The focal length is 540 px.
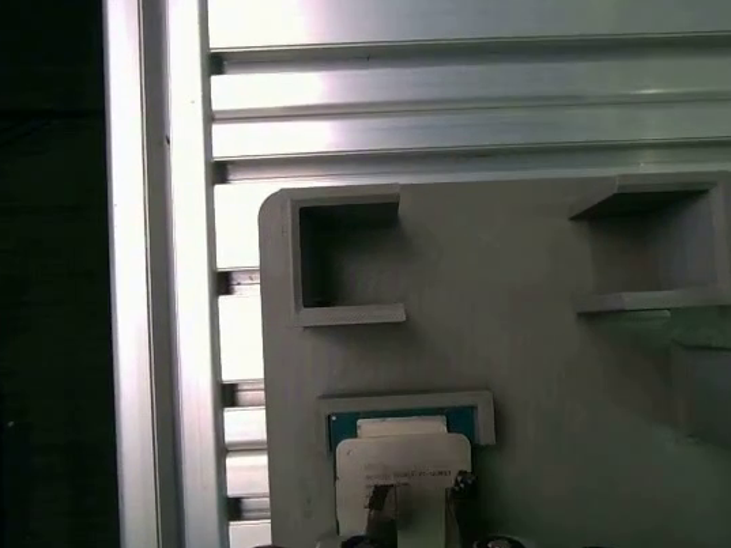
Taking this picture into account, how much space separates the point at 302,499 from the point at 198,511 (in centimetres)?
3.9

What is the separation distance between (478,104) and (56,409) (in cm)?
108.9

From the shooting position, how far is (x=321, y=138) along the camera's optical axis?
199 mm

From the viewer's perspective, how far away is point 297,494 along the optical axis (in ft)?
0.595

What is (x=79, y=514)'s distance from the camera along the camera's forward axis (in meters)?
1.009

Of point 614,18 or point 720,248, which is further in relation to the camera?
point 614,18

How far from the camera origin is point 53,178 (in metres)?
1.070

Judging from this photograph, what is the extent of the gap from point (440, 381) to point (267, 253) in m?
0.075

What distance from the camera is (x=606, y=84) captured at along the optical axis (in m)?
0.198

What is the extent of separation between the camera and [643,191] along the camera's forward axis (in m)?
0.149

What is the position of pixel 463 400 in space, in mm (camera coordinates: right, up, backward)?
(32, -41, -171)

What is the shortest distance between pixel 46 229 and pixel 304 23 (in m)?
1.044

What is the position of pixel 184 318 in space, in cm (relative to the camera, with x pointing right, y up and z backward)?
(-6.4, -1.6, -19.4)

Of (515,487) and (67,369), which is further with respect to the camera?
(67,369)

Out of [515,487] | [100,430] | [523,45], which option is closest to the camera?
[515,487]

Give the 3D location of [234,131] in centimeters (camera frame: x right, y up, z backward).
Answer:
(-4.7, 5.2, -20.0)

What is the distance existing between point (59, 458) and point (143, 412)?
39.93 inches

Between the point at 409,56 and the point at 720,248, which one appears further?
the point at 409,56

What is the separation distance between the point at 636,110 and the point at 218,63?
155 mm

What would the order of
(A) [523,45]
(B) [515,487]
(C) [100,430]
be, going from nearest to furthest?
(B) [515,487]
(A) [523,45]
(C) [100,430]

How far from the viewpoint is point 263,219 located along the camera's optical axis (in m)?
0.192

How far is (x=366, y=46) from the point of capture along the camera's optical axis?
201 millimetres

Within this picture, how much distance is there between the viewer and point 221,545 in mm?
188
